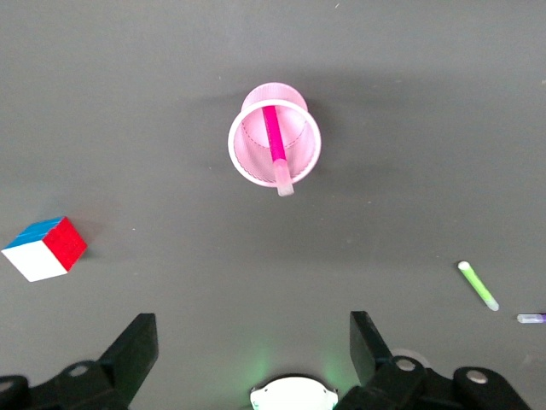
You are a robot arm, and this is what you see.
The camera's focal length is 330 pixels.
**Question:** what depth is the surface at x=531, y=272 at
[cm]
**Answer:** Looking through the camera, the surface at x=531, y=272 is about 54.0 cm away.

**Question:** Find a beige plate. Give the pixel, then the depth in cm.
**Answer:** I'd need a view that shows the beige plate, and this one doesn't.

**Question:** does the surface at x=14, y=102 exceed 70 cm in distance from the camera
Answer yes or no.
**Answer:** No

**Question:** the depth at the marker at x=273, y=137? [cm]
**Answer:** The distance from the camera to the marker at x=273, y=137 comes out to 34.5 cm.

